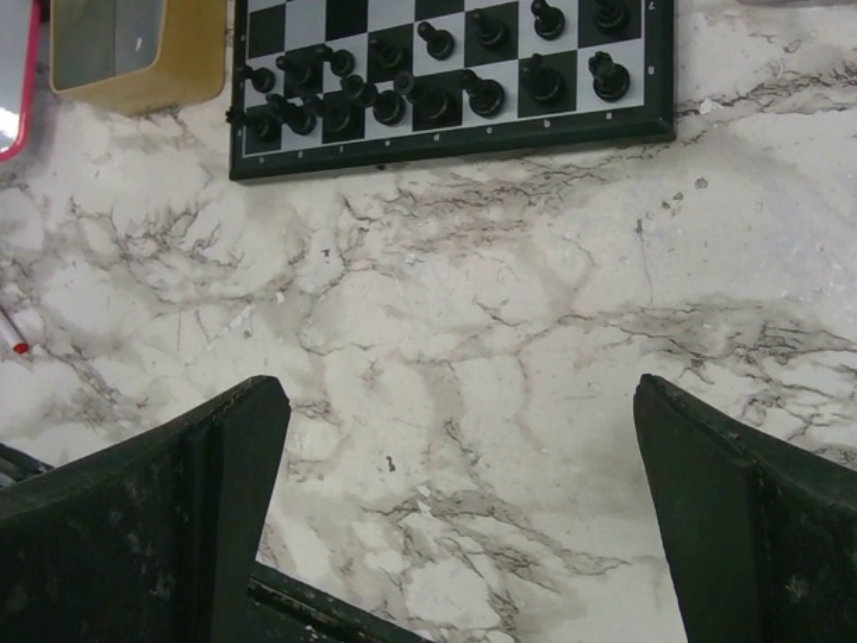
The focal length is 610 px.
| sideways alignment to the board seen at (358, 13) | Left: 2.6 in |
| the board seen at (358, 13) forward offset from the jaw tips along the gripper's pointing direction | 11.2 in |
